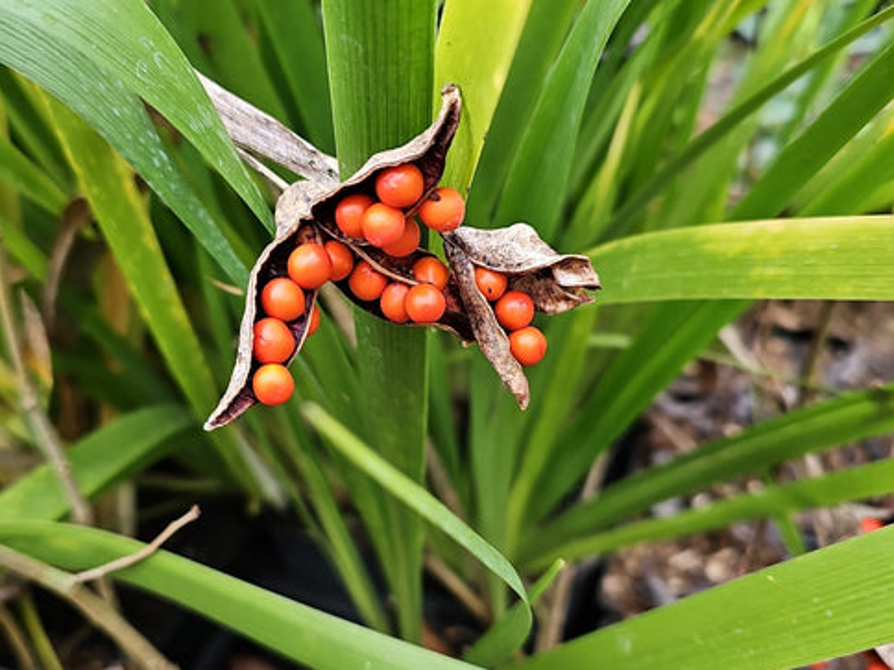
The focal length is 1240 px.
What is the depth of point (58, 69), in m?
0.24
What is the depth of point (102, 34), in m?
0.23
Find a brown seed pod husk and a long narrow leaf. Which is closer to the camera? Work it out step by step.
Brown seed pod husk: pixel (322, 226), depth: about 22.4 cm
Long narrow leaf: pixel (374, 659), depth: about 25.1 cm
Comparison: 22.4 < 25.1
Answer: brown seed pod husk
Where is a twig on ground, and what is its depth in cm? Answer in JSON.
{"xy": [143, 550], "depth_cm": 28.1}
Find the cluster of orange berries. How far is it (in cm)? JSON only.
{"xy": [370, 281], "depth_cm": 23.1}
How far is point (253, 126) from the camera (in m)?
0.25
